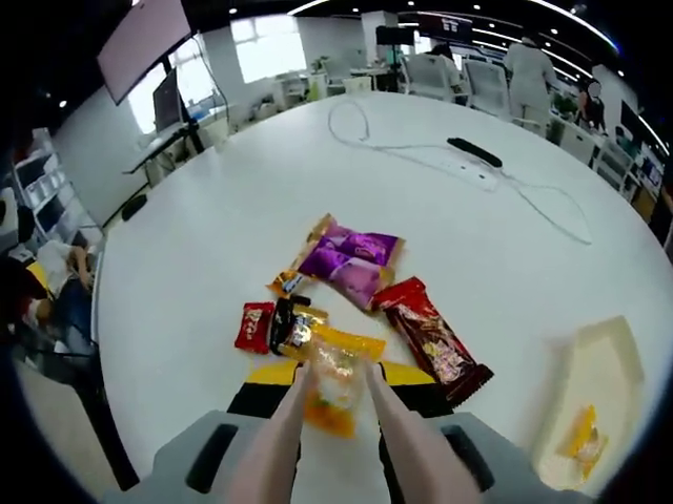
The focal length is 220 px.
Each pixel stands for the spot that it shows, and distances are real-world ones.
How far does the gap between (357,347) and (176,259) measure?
0.860 feet

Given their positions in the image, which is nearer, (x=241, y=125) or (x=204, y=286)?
(x=204, y=286)

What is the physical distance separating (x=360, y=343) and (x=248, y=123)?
503.5cm

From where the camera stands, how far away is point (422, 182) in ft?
0.90

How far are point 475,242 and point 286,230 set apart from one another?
0.677 feet

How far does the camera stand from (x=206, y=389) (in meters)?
0.14

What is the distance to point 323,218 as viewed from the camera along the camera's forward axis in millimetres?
225

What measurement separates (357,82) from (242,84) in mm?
4286

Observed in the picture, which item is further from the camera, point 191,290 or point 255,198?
point 255,198

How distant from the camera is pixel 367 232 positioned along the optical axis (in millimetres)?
226

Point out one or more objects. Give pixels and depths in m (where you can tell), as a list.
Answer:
- small red packet (253, 327): 0.158 m
- white table (189, 242): 0.262 m
- purple bag (350, 261): 0.177 m
- pale tray (599, 378)
- orange snack pack (332, 389): 0.121 m
- dark red packet (433, 341): 0.124 m

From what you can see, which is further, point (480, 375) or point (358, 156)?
point (358, 156)

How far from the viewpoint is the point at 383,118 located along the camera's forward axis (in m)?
0.48

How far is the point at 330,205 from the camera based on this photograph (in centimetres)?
26.3

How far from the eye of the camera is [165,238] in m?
0.28

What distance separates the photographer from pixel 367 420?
120 millimetres

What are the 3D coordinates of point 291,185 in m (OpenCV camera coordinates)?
(-0.070, -0.109, 0.305)

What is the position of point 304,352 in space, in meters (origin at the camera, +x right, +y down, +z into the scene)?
(-0.025, 0.065, 0.147)
